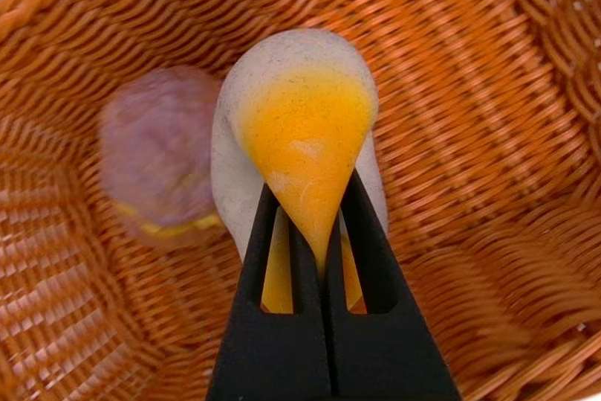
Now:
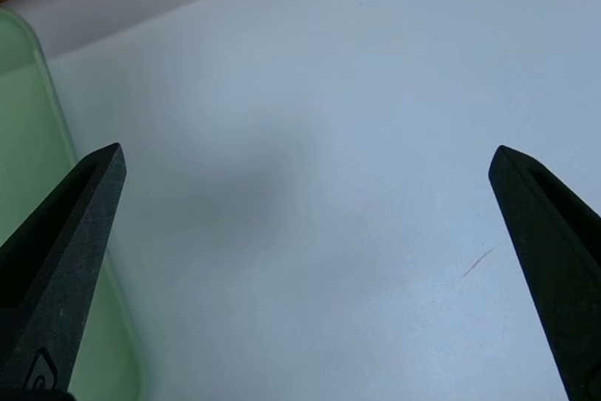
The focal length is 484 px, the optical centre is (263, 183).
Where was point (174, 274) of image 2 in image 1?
out of view
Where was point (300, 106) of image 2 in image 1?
out of view
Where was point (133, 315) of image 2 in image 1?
out of view
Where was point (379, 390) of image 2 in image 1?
out of view
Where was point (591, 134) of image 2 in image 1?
out of view
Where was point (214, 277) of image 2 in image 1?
out of view
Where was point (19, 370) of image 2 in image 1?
on the gripper
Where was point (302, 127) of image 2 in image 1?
out of view
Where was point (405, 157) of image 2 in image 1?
out of view
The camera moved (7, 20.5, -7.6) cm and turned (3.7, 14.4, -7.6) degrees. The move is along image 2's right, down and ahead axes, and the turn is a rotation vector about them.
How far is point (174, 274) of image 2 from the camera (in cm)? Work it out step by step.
Same point in image 1: out of view, so can't triangulate
Depth ~ 28.3 cm
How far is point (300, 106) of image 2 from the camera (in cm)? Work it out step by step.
Same point in image 1: out of view, so can't triangulate
Depth ~ 28.6 cm
